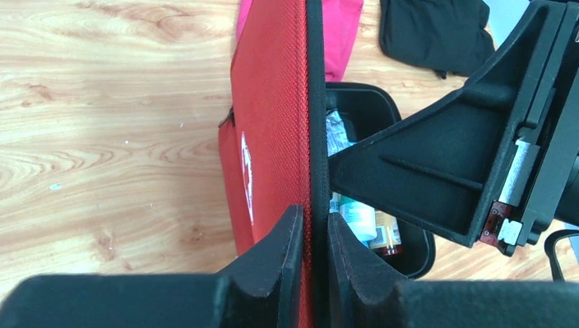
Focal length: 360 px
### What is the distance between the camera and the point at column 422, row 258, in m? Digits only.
0.432

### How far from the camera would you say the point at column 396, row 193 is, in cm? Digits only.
15.6

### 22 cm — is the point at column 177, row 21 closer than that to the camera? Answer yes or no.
No

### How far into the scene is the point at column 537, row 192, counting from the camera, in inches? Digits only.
4.9

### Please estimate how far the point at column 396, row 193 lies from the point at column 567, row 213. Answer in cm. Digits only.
7.0

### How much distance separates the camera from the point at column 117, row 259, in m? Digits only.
0.383

